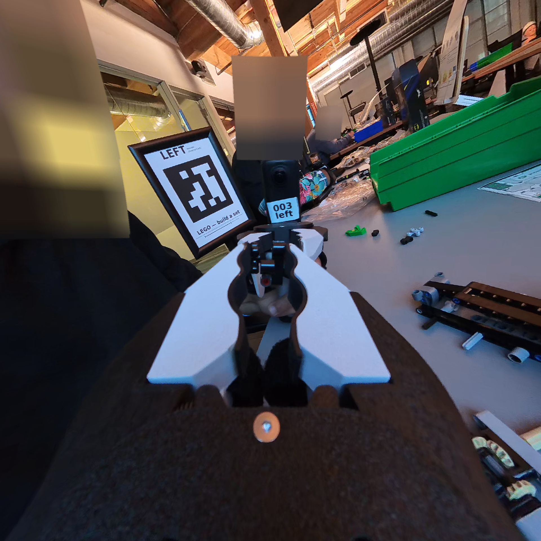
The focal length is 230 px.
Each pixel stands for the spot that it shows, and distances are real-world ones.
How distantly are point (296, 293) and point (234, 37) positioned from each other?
167.72 inches

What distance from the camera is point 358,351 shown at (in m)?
0.07

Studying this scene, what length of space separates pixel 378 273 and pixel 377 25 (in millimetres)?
4379

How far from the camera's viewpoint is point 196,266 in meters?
3.36

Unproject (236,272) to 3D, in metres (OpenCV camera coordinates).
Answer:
(-0.016, 0.001, 0.106)

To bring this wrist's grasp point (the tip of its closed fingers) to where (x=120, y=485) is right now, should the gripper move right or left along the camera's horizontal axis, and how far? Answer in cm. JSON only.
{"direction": "left", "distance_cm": 2.7}

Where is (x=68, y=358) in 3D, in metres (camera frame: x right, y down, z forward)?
(-0.210, 0.091, 0.236)

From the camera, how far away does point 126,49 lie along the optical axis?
2388 mm

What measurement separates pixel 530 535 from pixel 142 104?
443.8cm

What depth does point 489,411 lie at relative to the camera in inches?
5.36

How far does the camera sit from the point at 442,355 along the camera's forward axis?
0.18 m

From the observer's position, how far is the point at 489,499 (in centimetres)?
4.3

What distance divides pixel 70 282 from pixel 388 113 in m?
2.95

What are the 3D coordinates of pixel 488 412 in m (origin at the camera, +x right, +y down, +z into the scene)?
(0.124, 0.081, 0.129)

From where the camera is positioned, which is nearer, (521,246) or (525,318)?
(525,318)

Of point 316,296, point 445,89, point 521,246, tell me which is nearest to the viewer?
point 316,296

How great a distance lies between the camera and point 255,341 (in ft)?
1.81

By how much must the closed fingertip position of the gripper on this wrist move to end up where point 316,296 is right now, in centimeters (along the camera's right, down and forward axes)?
(1.9, 2.6, -6.0)

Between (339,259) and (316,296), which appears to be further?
(339,259)

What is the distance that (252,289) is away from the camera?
234mm

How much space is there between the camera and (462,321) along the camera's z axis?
0.18 meters

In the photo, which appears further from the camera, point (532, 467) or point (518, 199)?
point (518, 199)

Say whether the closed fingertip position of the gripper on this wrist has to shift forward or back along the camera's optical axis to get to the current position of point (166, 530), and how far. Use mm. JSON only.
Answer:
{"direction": "back", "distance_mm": 115}

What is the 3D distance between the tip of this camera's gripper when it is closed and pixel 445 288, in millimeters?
165

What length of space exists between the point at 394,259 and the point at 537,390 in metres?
0.20

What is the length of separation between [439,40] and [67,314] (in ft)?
25.71

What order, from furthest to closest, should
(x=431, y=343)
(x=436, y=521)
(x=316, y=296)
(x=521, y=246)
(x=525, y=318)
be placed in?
(x=521, y=246) > (x=431, y=343) > (x=525, y=318) > (x=316, y=296) > (x=436, y=521)
